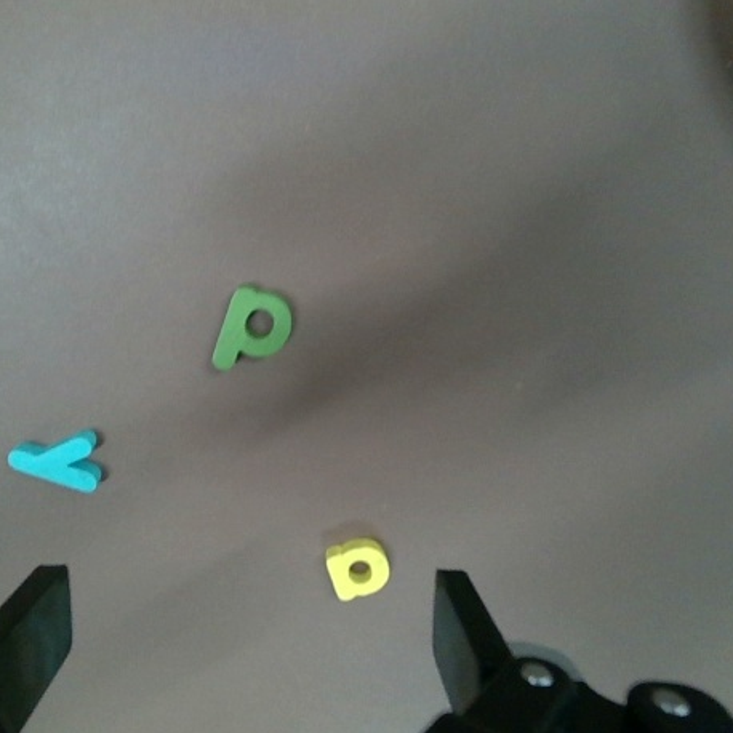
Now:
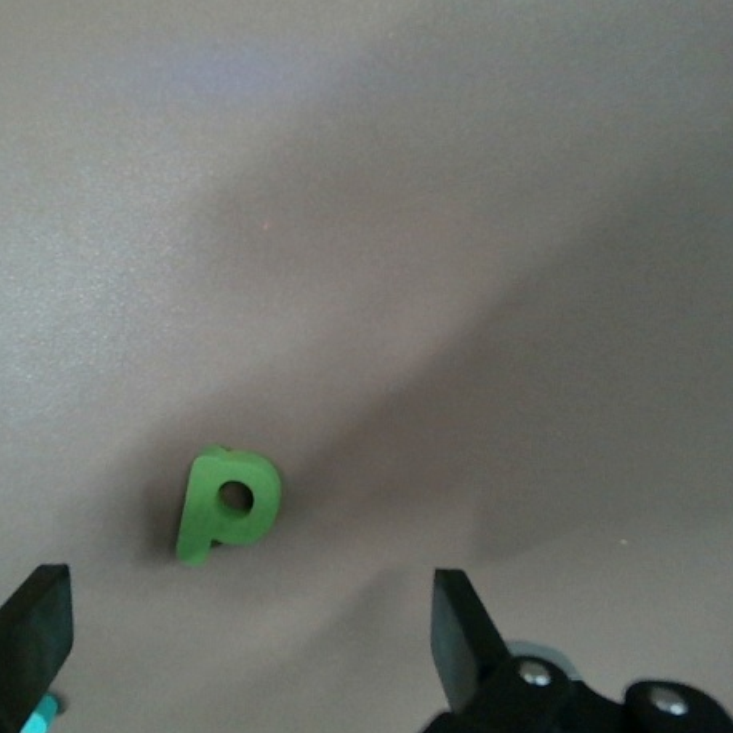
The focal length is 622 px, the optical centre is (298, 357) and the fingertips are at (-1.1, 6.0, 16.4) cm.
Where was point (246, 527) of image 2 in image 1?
[265, 344]
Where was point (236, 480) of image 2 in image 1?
[262, 309]
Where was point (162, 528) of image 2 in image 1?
[201, 343]
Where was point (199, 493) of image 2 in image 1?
[234, 318]
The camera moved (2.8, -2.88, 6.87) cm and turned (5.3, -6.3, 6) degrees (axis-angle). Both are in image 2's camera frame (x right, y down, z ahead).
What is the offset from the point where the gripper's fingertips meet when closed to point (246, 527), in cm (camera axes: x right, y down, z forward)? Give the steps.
Match in image 1: (265, 344)
Lens distortion: small
Without the rotation = (265, 344) rotated by (-5.3, 6.3, -6) degrees = (335, 402)
Disparity in y = 402 - 527 = -125 px
Pixels from centre = 402 - 357 = 45 px
Depth = (focal length * move down - pixels from centre * move ahead) / disparity = (622 * (-2.88) - 45 * 6.87) / (-125) = (-1791.36 - 309.15) / (-125) = -2100.51 / (-125) = 16.8 cm
Right of the camera = (x - centre x) * depth / focal length = (246 - 298) * 16.8 / 622 = -1.4 cm
Down from the camera = (y - centre y) * depth / focal length = (527 - 357) * 16.8 / 622 = 4.6 cm
Offset = (right, down, depth) - fingertips = (-1.4, 4.6, 16.8) - (-1.1, 6.0, 16.4) = (-0.3, -1.4, 0.4) cm
If I closed now, would that point be between the fingertips? maybe
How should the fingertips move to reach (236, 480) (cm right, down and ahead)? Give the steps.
Match in image 1: (262, 309)
Lens distortion: small
Without the rotation = (262, 309) rotated by (-5.3, 6.3, -6) degrees = (329, 367)
Disparity in y = 367 - 480 = -113 px
Pixels from centre = 367 - 357 = 10 px
Depth = (focal length * move down - pixels from centre * move ahead) / disparity = (622 * (-2.88) - 10 * 6.87) / (-113) = (-1791.36 - 68.7) / (-113) = -1860.06 / (-113) = 16.5 cm
Right of the camera = (x - centre x) * depth / focal length = (236 - 298) * 16.5 / 622 = -1.6 cm
Down from the camera = (y - centre y) * depth / focal length = (480 - 357) * 16.5 / 622 = 3.3 cm
Offset = (right, down, depth) - fingertips = (-1.6, 3.3, 16.5) - (-1.1, 6.0, 16.4) = (-0.5, -2.7, 0.1) cm
If I closed now, would that point be between the fingertips? no
